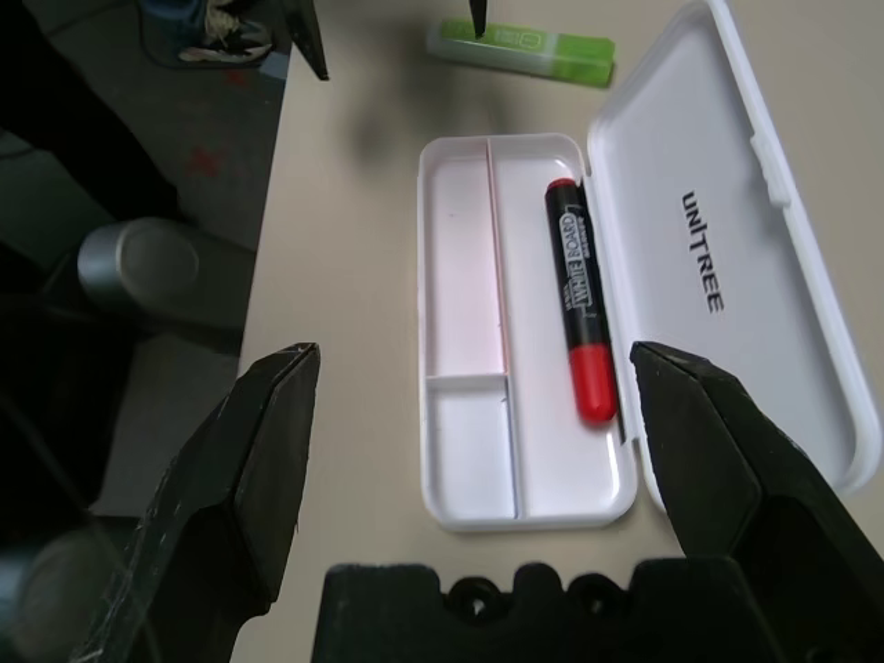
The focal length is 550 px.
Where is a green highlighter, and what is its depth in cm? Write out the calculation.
Location: (521, 49)
Endpoints: (427, 39), (614, 64)
Apparent size = √((614 - 427)² + (64 - 39)²) = 189 px
Physical size ≈ 11.2 cm
Distance from the camera = focal length · physical size / apparent size = 550 · 11.2 / 189 = 32.6 cm
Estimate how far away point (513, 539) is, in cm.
22.4
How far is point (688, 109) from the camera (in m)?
0.226
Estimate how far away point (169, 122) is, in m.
1.294
